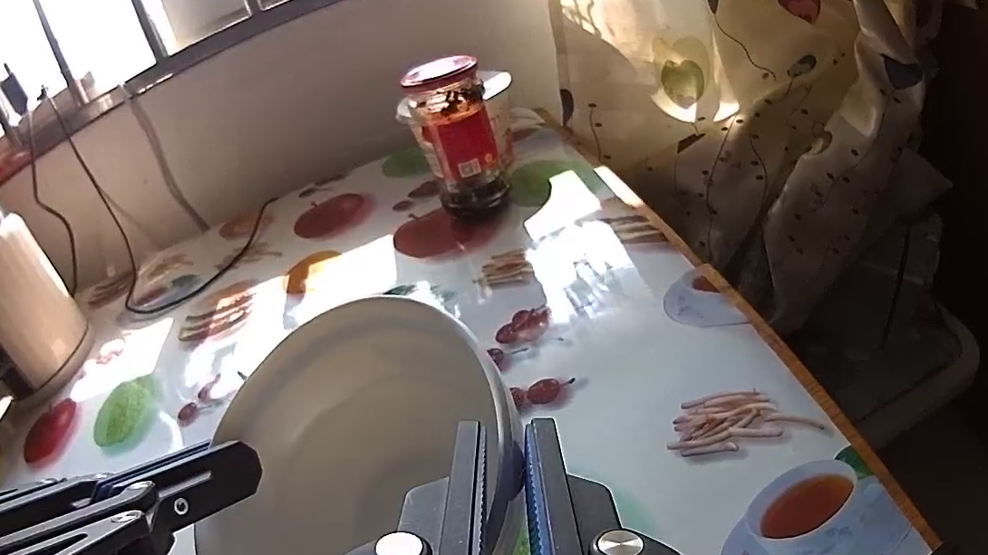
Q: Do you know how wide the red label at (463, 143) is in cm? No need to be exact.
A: Approximately 5 cm.
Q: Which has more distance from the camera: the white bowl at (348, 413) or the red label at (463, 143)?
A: The red label.
